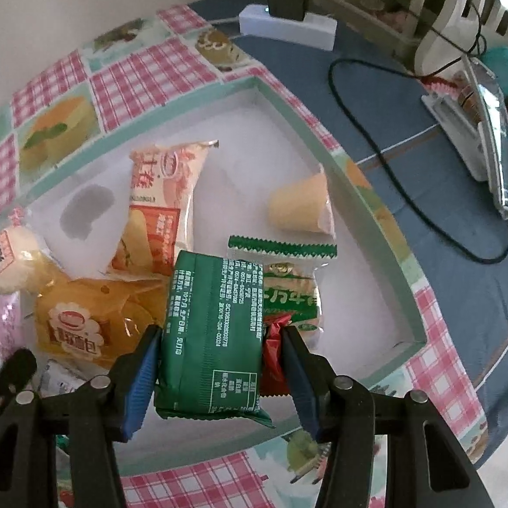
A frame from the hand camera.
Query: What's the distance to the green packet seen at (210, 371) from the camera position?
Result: 0.098 metres
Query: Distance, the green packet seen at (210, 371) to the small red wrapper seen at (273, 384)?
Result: 0.028 metres
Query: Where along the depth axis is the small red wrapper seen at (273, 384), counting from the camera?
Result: 0.102 metres
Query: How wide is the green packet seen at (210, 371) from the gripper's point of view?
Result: 0.040 metres
